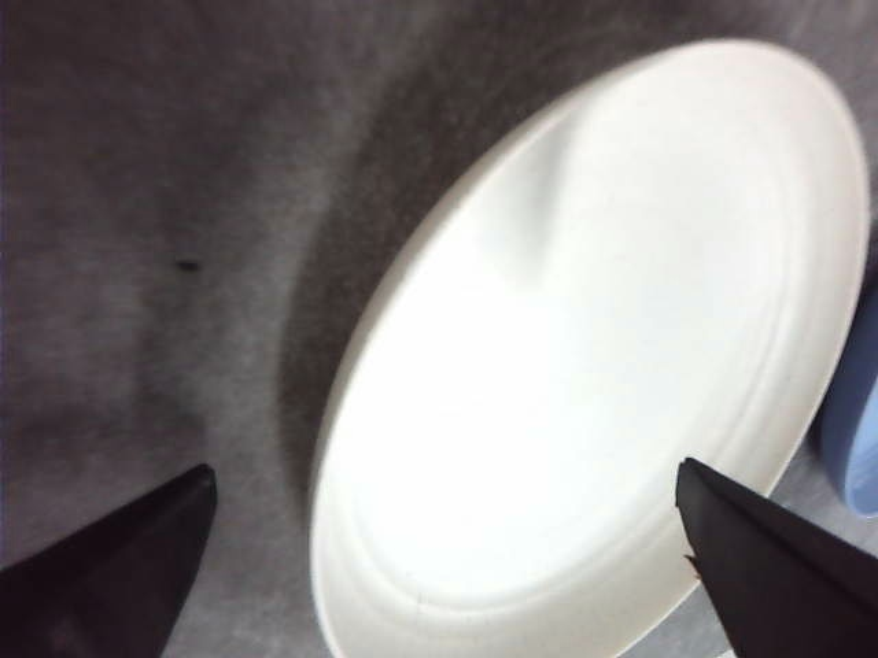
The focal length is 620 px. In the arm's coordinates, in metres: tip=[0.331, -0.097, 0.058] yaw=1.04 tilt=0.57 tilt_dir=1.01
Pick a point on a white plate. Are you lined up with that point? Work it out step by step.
White plate: pixel (623, 300)
Where the gripper would land: (375, 407)
Offset right in the image ≈ 0.084 m
Offset up in the image ≈ 0.011 m
Image right, in the arm's axes = (cos(yaw), sin(yaw)) = (cos(1.04), sin(1.04)) = (0.506, 0.862)
Image up, in the arm's axes = (-sin(yaw), cos(yaw)) = (-0.862, 0.506)
Move = offset right × image right + offset up × image up = 0.084 × (0.506, 0.862) + 0.011 × (-0.862, 0.506) = (0.033, 0.078) m
Target = tip + move = (0.331, -0.097) + (0.033, 0.078) = (0.364, -0.019) m
Length of the move = √(0.033² + 0.078²) = 0.085 m
Lined up (within 0.02 m)? 0.085 ≥ 0.02, so no
